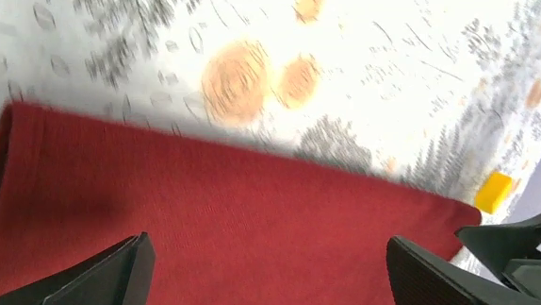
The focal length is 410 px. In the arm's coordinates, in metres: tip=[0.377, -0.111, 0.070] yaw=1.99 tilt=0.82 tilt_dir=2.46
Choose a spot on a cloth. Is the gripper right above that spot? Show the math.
Cloth: at (269, 227)
Spot straight below the gripper: (180, 183)
Gap right in the picture ≈ 0.055 m
Gap up in the picture ≈ -0.051 m
Picture right, in the arm's axes = (cos(yaw), sin(yaw)) = (cos(1.99), sin(1.99)) = (-0.407, 0.913)
Picture up, in the arm's axes = (-sin(yaw), cos(yaw)) = (-0.913, -0.407)
Move = gap right · picture right + gap up · picture up = 0.055 · (-0.407, 0.913) + (-0.051) · (-0.913, -0.407) = (0.024, 0.071) m
Target = tip + move = (0.377, -0.111) + (0.024, 0.071) = (0.401, -0.040) m
Length of the move = √(0.024² + 0.071²) = 0.075 m
Lined up (within 0.02 m)? 0.075 ≥ 0.02, so no
